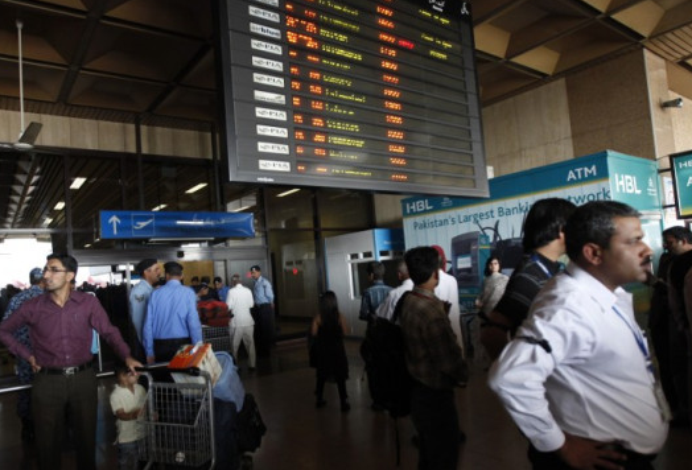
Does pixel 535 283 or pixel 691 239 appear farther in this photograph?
pixel 691 239

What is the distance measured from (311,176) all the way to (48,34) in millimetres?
4867

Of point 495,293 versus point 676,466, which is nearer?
point 676,466

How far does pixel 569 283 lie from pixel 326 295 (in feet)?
14.2

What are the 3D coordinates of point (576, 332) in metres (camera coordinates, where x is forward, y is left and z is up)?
(1.54, -0.71, -0.30)

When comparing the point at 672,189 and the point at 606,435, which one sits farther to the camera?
the point at 672,189

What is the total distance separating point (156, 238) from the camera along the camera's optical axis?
8.18 metres

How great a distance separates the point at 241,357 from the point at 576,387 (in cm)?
875

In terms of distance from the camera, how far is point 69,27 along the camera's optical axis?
233 inches

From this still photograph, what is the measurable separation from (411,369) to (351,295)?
873 centimetres

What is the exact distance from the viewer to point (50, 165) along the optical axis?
348 inches

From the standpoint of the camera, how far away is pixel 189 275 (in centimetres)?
1353

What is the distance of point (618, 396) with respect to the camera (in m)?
1.56

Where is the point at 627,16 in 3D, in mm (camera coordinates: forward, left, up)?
(7306, -3997, 3101)

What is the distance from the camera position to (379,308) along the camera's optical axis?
5.27 m

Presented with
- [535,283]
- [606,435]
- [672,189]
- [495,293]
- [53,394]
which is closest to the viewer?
[606,435]

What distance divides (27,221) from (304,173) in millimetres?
7592

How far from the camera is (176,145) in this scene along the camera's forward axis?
993cm

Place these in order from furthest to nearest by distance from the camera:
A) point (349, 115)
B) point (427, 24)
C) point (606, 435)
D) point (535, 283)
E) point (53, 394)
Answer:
point (427, 24) → point (349, 115) → point (53, 394) → point (535, 283) → point (606, 435)

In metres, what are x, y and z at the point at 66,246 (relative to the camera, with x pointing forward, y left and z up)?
(8.48, 4.95, -0.20)

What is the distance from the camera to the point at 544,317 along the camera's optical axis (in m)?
1.57

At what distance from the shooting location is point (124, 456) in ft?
11.3

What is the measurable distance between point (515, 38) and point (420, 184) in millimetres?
4683
